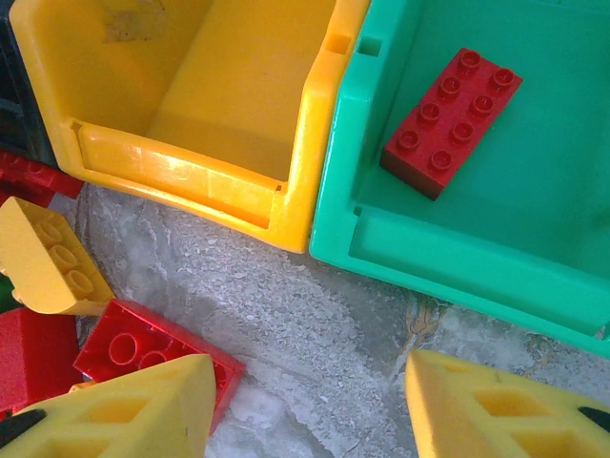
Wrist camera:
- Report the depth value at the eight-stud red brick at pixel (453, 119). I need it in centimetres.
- 16 cm
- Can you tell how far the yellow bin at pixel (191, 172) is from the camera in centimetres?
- 15 cm
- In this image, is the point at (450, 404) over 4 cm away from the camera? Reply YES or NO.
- YES
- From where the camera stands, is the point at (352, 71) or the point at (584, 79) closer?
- the point at (352, 71)
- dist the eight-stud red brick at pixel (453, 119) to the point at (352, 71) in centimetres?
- 7 cm
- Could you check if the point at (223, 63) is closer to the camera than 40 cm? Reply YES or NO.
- YES
